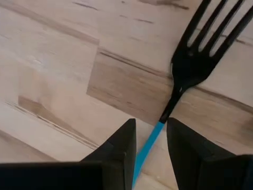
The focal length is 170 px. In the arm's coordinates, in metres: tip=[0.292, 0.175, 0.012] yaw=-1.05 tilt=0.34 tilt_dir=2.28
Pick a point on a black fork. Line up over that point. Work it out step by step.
Black fork: pixel (210, 37)
Spot straight below the gripper: (157, 110)
Offset right in the picture: about 0.028 m
Offset up in the picture: about 0.052 m
Picture right, in the arm's axes = (cos(yaw), sin(yaw)) = (cos(-1.05), sin(-1.05)) = (0.498, -0.867)
Picture up, in the arm's axes = (-sin(yaw), cos(yaw)) = (0.867, 0.498)
Move = offset right * picture right + offset up * picture up = 0.028 * (0.498, -0.867) + 0.052 * (0.867, 0.498) = (0.059, 0.002) m
Target = tip + move = (0.292, 0.175) + (0.059, 0.002) = (0.351, 0.177) m
Length of the move = sqrt(0.059^2 + 0.002^2) = 0.059 m
Lined up before moving (within 0.02 m)? 0.059 >= 0.02, so no
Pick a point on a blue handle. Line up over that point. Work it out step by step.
Blue handle: pixel (148, 145)
Spot straight below the gripper: (157, 110)
Offset right in the picture: about -0.004 m
Offset up in the picture: about -0.031 m
Picture right, in the arm's axes = (cos(yaw), sin(yaw)) = (cos(-1.05), sin(-1.05)) = (0.498, -0.867)
Picture up, in the arm's axes = (-sin(yaw), cos(yaw)) = (0.867, 0.498)
Move = offset right * picture right + offset up * picture up = -0.004 * (0.498, -0.867) + (-0.031) * (0.867, 0.498) = (-0.029, -0.012) m
Target = tip + move = (0.292, 0.175) + (-0.029, -0.012) = (0.263, 0.163) m
Length of the move = sqrt((-0.029)^2 + (-0.012)^2) = 0.031 m
Lined up before moving (within 0.02 m)? 0.031 >= 0.02, so no
